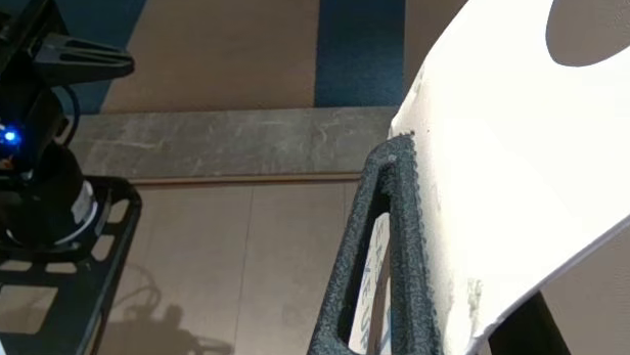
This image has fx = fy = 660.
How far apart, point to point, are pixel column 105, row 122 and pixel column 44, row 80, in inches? 45.2 in.
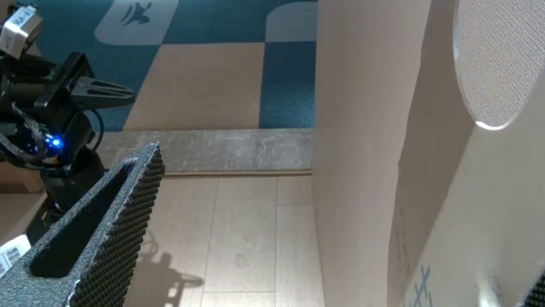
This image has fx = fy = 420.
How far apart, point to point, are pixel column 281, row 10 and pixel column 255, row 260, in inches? 66.9 in.
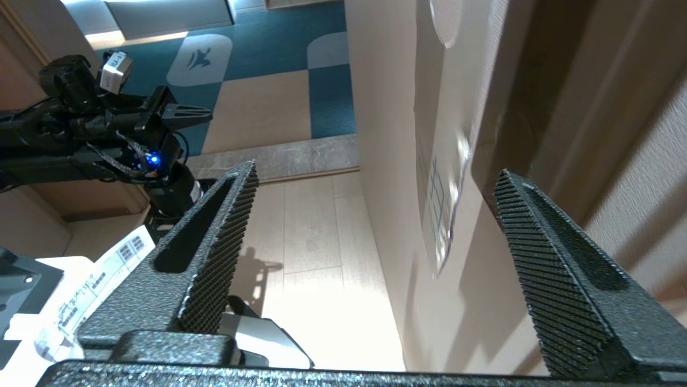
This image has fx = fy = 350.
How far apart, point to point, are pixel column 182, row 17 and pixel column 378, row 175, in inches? 108.4 in.
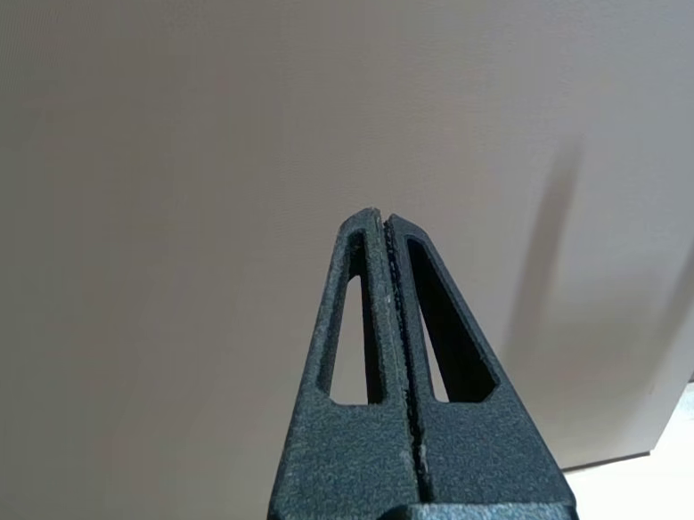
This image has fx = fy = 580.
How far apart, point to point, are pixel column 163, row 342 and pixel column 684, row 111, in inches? 19.3 in.
